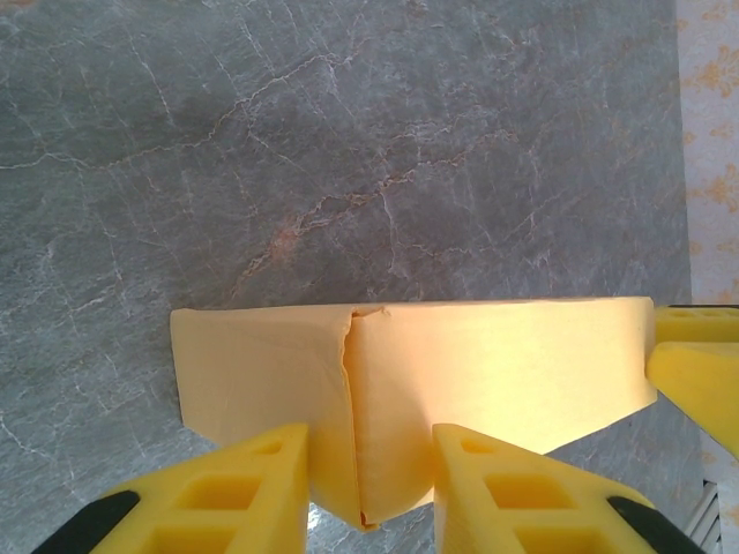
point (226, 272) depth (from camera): 6.8in
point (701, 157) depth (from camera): 22.1in
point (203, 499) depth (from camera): 2.8in
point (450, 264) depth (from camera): 10.1in
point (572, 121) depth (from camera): 14.0in
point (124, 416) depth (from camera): 5.9in
